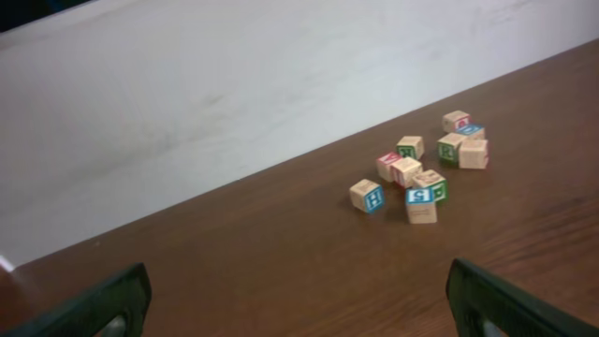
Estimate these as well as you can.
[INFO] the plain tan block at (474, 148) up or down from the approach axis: Down.
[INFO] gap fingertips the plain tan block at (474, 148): 39 centimetres.
